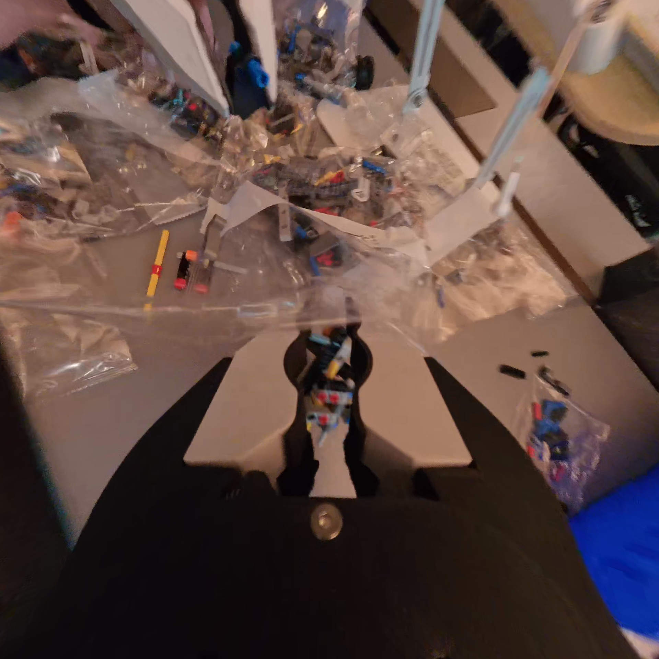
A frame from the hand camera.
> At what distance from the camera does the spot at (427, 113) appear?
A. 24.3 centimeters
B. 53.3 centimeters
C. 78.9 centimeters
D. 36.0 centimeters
D. 36.0 centimeters
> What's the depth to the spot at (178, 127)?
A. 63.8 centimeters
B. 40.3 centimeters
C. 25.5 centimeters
C. 25.5 centimeters
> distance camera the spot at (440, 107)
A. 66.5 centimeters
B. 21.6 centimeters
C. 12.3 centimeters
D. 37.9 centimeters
D. 37.9 centimeters
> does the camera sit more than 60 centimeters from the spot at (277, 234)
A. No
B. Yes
A. No
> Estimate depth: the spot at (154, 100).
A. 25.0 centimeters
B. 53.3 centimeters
A. 25.0 centimeters
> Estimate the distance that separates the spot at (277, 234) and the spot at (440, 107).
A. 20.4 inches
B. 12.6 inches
B. 12.6 inches
